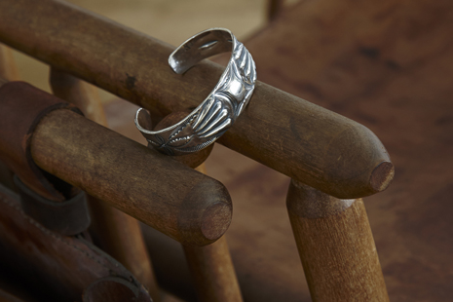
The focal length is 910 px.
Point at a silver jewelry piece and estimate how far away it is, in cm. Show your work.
Location: (215, 101)
Endpoints: (171, 154), (237, 40)
Span in pixels = sqrt((237 - 171)^2 + (154 - 40)^2) = 132 px
Real span ≈ 6.0 cm
Distance = focal length * real span / span in pixels = 910 * 6.0 / 132 = 41.4 cm
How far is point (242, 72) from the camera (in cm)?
42.6
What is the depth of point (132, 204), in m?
0.40
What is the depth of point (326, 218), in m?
0.42
